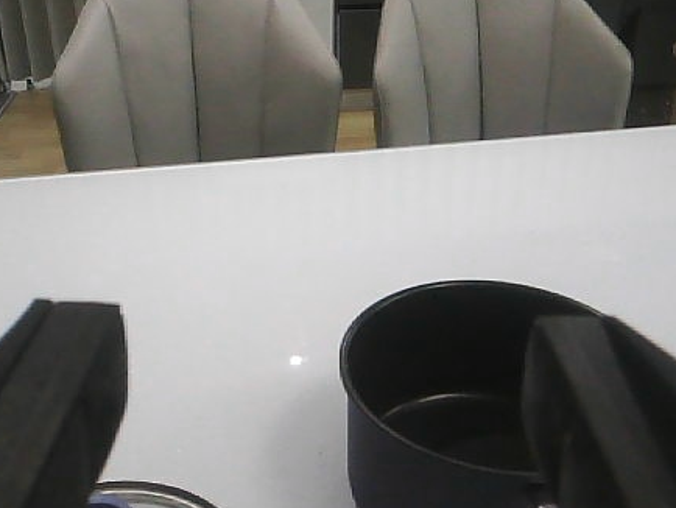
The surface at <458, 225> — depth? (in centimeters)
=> about 77.1 cm
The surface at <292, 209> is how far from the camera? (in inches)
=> about 31.6 in
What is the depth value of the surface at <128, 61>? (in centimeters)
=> about 127.4 cm
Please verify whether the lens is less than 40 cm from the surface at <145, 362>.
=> no
